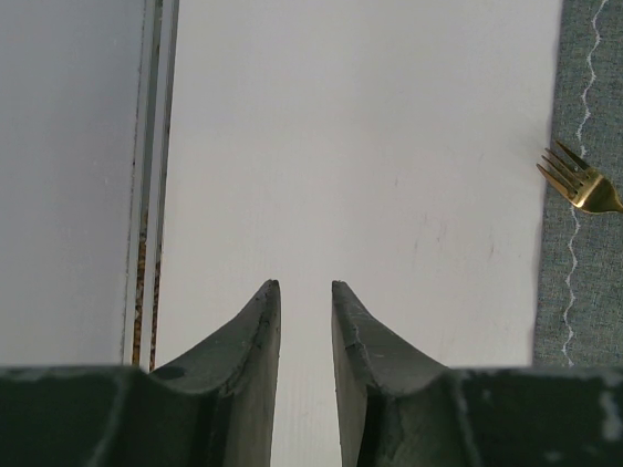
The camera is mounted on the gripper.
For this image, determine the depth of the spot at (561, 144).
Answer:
The spot at (561, 144) sits about 249 mm away.
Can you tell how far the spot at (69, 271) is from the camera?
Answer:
Around 356 mm.
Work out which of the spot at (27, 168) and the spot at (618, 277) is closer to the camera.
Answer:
The spot at (618, 277) sits closer.
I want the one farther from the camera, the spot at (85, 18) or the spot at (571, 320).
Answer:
The spot at (85, 18), by depth.
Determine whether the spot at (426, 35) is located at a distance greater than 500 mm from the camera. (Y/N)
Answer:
N.
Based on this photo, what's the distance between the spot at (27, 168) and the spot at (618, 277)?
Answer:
405 mm or so.
